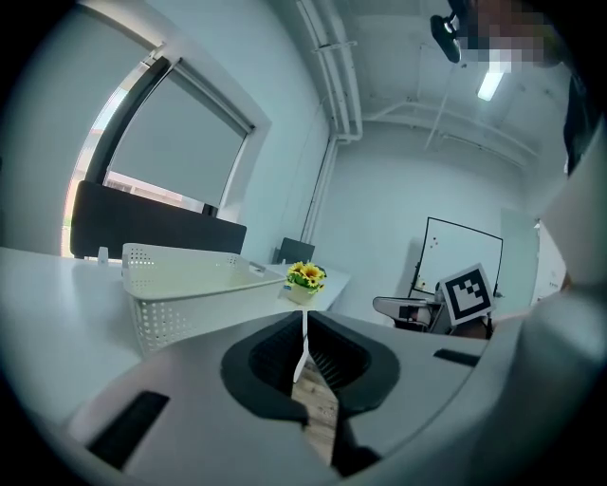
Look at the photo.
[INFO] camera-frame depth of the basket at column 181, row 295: 15.0 cm.
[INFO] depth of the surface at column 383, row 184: 183.2 cm.
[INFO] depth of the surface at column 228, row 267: 48.2 cm.
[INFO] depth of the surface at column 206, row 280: 41.4 cm.
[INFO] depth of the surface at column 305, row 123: 120.9 cm.
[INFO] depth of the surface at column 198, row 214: 54.3 cm.
